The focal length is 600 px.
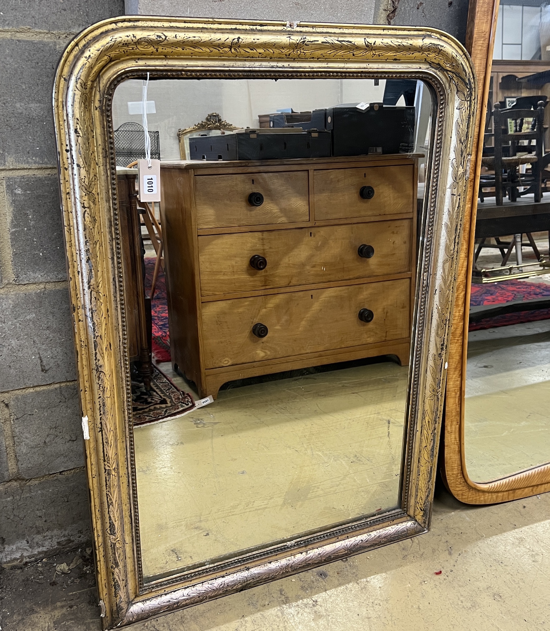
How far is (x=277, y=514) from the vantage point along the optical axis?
60.4 inches

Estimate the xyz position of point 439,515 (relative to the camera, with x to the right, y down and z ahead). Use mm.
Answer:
(470, 571, 1713)

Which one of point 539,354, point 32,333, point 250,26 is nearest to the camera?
point 250,26

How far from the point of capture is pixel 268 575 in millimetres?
1459

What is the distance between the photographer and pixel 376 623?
1.34 metres

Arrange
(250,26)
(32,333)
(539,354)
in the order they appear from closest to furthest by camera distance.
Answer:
(250,26) → (32,333) → (539,354)

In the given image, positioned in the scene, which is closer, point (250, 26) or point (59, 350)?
point (250, 26)

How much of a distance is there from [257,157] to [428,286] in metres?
0.52

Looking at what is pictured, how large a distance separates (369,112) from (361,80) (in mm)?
92

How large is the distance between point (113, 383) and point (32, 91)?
64 centimetres

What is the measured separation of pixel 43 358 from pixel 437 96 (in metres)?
1.10

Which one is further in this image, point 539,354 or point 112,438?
point 539,354

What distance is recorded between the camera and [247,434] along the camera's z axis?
1.50 metres

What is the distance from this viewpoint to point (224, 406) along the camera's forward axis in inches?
58.4

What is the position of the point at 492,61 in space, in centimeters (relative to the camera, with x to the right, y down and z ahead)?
(54, -63, 148)

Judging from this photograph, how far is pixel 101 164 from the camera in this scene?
1130 millimetres

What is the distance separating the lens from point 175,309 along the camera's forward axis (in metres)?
1.38

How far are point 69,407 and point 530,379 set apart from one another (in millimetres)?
1458

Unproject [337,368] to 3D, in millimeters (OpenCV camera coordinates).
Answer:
(165, 140, 1585)

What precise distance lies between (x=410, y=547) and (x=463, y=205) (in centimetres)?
89

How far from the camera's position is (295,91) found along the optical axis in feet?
4.26

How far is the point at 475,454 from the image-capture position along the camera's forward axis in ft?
5.91

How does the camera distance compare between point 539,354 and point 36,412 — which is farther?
point 539,354
